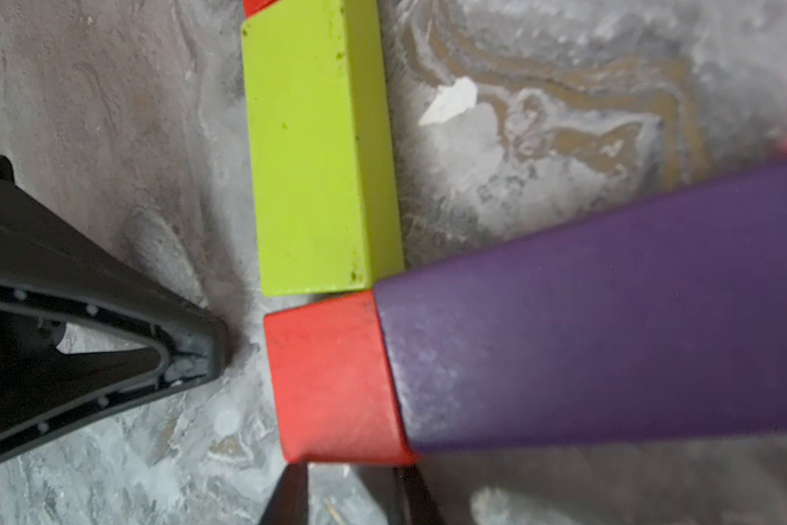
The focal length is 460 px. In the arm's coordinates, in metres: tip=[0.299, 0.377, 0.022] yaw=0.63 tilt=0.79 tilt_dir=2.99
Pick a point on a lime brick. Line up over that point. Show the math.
Lime brick: pixel (317, 105)
Spot straight below the gripper: (377, 474)
Offset right in the image ≈ -0.004 m
Offset up in the image ≈ 0.073 m
Image right, in the arm's axes = (cos(yaw), sin(yaw)) = (cos(0.63), sin(0.63)) = (0.808, 0.589)
Image up, in the arm's axes = (-sin(yaw), cos(yaw)) = (-0.589, 0.808)
Move = offset right × image right + offset up × image up = -0.004 × (0.808, 0.589) + 0.073 × (-0.589, 0.808) = (-0.046, 0.057) m
New position = tip + move = (0.299, 0.377) + (-0.046, 0.057) = (0.253, 0.434) m
Distance to move = √((-0.046)² + 0.057²) = 0.073 m
Already lined up (within 0.02 m)? 0.073 ≥ 0.02, so no
